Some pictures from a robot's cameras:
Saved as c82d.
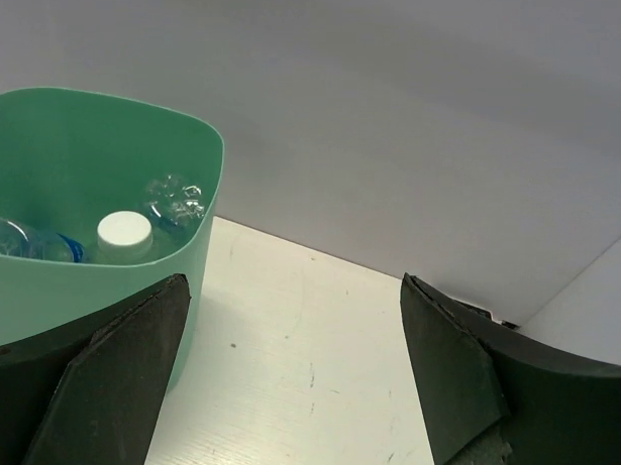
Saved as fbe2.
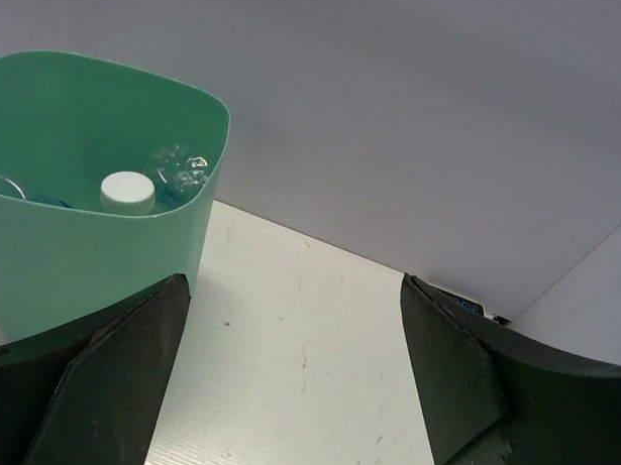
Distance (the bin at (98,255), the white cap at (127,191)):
6 cm
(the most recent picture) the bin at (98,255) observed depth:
28 cm
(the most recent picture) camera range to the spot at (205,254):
59 cm
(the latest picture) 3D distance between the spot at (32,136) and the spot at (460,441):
46 cm
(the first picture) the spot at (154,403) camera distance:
12 cm
